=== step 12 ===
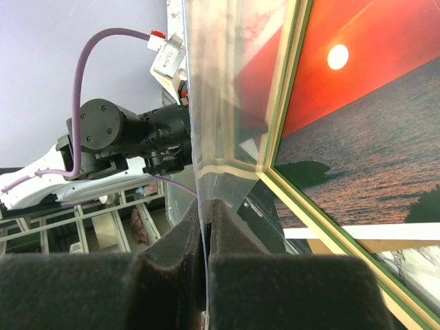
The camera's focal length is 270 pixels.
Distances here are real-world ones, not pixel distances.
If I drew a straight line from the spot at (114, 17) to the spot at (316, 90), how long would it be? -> My estimate is 57.3 cm.
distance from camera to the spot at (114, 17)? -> Its depth is about 65.5 cm.
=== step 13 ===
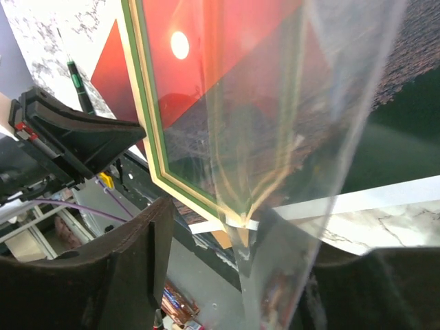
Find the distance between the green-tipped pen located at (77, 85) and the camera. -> It's roughly 44.6 cm from the lens.
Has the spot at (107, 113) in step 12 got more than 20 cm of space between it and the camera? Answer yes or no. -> yes
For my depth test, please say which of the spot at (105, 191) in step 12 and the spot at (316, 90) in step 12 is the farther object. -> The more distant is the spot at (105, 191) in step 12.
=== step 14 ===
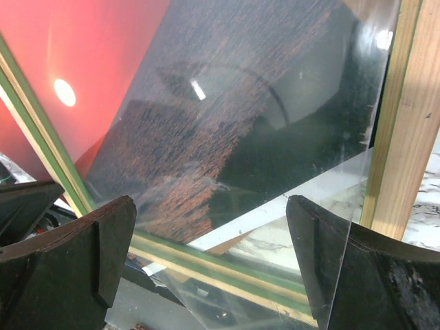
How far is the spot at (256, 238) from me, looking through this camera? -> 24.1 cm from the camera.
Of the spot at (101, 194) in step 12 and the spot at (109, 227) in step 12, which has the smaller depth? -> The spot at (101, 194) in step 12, it seems.
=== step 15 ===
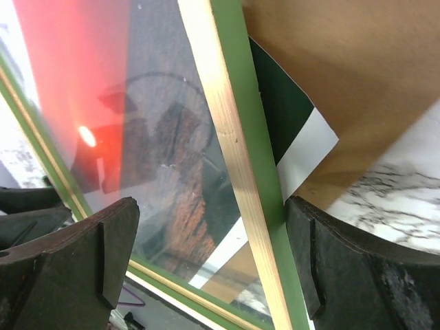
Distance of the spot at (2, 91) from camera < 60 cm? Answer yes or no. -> yes
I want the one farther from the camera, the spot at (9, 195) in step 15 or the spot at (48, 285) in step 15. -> Farther: the spot at (9, 195) in step 15
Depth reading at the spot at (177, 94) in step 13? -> Its depth is about 29.5 cm.
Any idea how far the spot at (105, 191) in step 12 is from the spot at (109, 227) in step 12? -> The distance is about 241.9 cm.
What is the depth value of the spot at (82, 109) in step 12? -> The spot at (82, 109) in step 12 sits about 30.6 cm away.
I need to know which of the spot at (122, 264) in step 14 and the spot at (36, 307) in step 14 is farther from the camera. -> The spot at (122, 264) in step 14, I'd say.
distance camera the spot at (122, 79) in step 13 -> Roughly 35.3 cm.
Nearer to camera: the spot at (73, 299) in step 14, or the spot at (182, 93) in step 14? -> That's the spot at (73, 299) in step 14.
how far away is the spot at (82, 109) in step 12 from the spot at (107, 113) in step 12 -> My estimate is 3.2 cm.
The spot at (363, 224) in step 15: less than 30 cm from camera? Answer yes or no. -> yes
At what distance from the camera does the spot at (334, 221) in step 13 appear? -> Roughly 23.7 cm from the viewpoint.
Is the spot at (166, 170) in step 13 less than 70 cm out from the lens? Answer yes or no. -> yes
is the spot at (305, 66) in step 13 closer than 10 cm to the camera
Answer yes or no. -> no
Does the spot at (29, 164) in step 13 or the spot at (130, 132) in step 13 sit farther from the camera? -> The spot at (130, 132) in step 13, by depth.
